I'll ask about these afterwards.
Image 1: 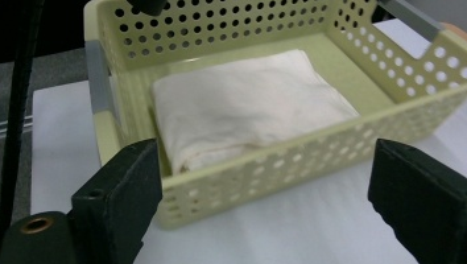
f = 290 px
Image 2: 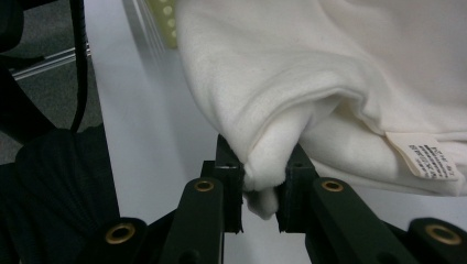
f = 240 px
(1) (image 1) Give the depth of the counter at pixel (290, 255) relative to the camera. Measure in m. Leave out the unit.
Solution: 0.205
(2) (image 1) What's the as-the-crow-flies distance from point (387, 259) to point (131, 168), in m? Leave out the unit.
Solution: 0.205
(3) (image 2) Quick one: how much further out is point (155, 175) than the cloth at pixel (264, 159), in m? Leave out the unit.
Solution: 0.142
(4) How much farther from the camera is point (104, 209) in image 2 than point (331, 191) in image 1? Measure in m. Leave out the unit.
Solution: 0.049
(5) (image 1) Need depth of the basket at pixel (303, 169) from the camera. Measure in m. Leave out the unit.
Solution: 0.217
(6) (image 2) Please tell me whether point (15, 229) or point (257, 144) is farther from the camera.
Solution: point (15, 229)
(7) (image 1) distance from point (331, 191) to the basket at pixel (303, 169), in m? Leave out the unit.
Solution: 0.042
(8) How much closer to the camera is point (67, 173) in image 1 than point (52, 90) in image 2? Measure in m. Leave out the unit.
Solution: 0.855
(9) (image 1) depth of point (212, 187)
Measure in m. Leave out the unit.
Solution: 0.183
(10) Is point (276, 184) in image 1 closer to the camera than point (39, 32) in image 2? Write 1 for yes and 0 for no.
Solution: 1
